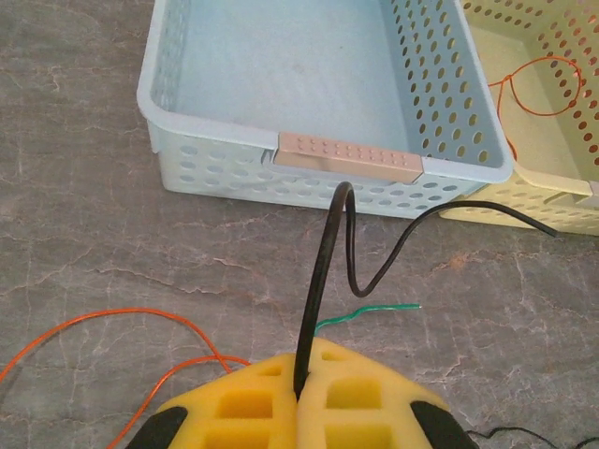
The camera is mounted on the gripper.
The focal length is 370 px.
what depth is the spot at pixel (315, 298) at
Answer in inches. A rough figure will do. about 3 in
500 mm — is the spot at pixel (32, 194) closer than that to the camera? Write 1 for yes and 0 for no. 1
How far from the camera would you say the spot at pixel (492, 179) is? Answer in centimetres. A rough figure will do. about 21 cm
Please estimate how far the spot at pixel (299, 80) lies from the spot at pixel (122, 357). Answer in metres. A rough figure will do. about 0.24 m
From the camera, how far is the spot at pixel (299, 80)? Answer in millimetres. about 310 mm
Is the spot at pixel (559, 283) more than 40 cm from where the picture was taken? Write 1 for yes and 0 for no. 0
